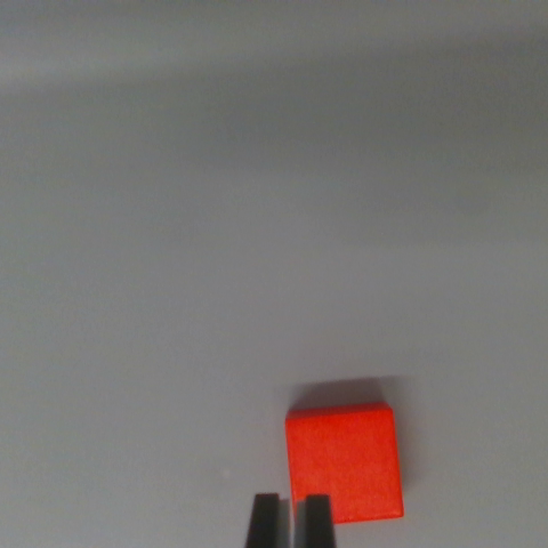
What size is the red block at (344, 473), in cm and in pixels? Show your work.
Actual span ≈ 4.5 cm
Edges: (338, 406), (349, 521)
Apparent span = √((349 − 338)² + (521 − 406)²) = 116 px
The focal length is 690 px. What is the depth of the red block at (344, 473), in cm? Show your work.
Distance from the camera = focal length × actual span / apparent span = 690 × 4.5 / 116 = 26.8 cm
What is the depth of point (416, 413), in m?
0.302
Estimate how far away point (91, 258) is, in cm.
30.5
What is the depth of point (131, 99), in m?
0.306
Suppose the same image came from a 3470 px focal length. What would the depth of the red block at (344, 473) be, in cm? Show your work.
Distance from the camera = focal length × actual span / apparent span = 3470 × 4.5 / 116 = 134.6 cm
